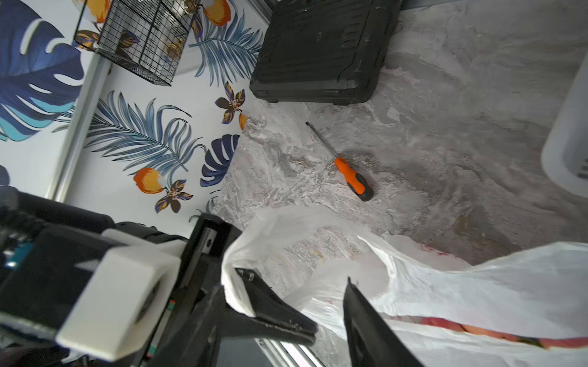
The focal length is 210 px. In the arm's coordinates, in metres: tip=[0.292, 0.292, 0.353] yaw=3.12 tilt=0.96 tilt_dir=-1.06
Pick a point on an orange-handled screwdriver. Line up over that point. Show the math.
Orange-handled screwdriver: pixel (349, 177)
Going straight down, the gripper lands at: (402, 266)
Error right in the image ≈ -0.066 m
Error up in the image ≈ 0.155 m
Image right, in the arm's axes = (cos(yaw), sin(yaw)) = (cos(3.12), sin(3.12)) = (-1.000, 0.022)
Image up, in the arm's axes = (-sin(yaw), cos(yaw)) = (-0.022, -1.000)
Move = error right × image right + error up × image up = -0.066 × (-1.000, 0.022) + 0.155 × (-0.022, -1.000) = (0.063, -0.156) m
New position = tip + move = (0.292, 0.292) + (0.063, -0.156) = (0.355, 0.136) m
Length of the move = √(0.063² + (-0.156)²) = 0.168 m
Lined up before moving (within 0.02 m)? 0.168 ≥ 0.02, so no
